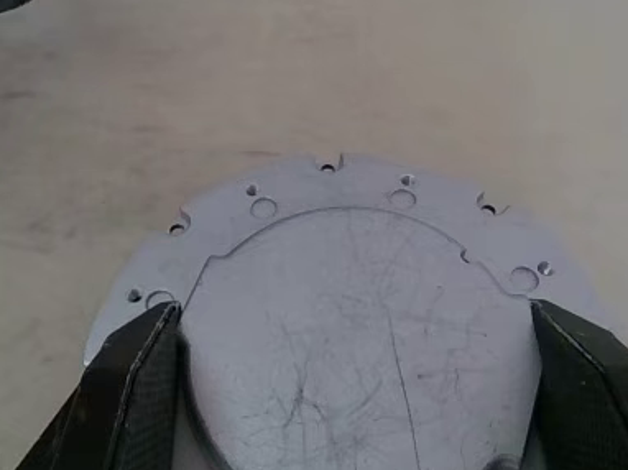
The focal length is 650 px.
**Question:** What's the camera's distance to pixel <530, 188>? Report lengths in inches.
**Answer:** Roughly 6.7 in from the viewpoint.

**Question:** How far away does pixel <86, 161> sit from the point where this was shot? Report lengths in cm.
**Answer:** I'd estimate 17.1 cm.

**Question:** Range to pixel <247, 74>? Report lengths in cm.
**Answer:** About 19.5 cm from the camera.

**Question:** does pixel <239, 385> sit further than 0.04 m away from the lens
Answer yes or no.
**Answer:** yes

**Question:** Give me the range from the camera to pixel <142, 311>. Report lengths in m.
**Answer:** Pixel <142, 311> sits about 0.105 m away.

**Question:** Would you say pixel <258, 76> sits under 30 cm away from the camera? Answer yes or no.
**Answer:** yes

